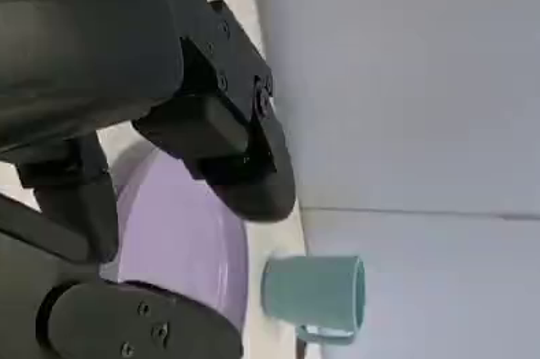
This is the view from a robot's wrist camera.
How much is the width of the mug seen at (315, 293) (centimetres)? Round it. ~11 cm
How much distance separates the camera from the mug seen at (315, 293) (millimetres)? ~550 mm
